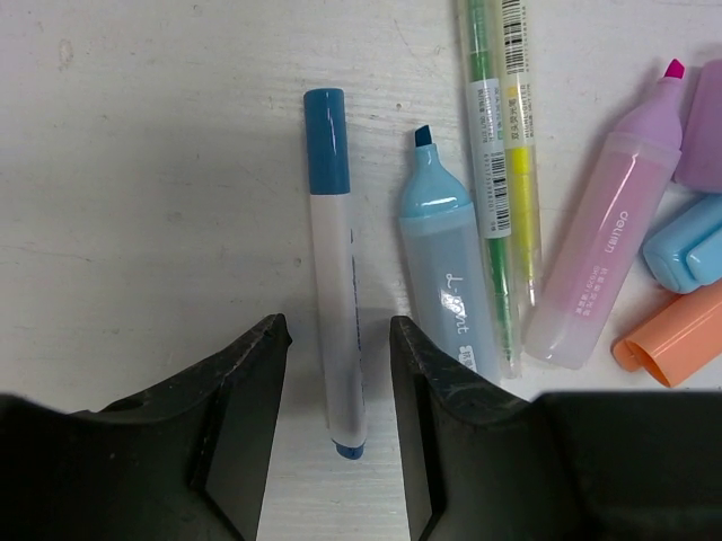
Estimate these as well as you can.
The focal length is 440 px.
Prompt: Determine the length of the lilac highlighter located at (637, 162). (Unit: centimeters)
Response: 10 cm

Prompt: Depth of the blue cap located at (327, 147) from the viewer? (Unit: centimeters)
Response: 13 cm

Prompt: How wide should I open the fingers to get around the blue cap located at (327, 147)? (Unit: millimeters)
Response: 12 mm

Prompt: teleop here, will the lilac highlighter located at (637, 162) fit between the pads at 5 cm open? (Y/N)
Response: Y

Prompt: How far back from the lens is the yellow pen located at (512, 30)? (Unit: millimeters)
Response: 132 mm

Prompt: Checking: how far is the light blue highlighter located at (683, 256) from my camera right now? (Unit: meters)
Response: 0.15 m

